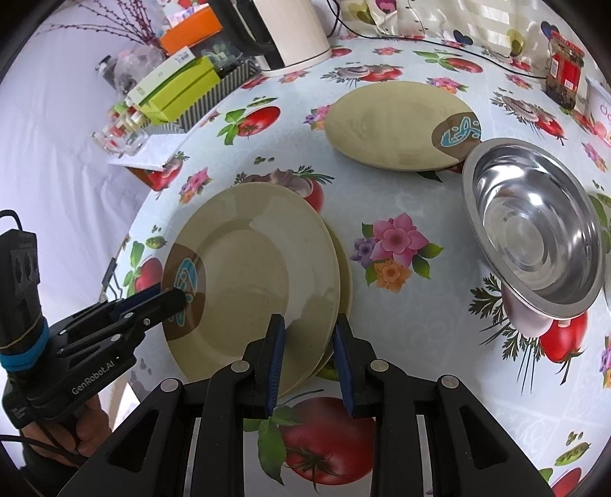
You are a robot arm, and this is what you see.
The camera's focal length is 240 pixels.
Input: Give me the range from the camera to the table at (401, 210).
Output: 0.158 m
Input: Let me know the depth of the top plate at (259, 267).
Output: 0.149 m
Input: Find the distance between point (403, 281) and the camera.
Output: 0.140 m
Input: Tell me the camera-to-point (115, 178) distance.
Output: 0.736 m
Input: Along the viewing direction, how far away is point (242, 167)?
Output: 0.239 m
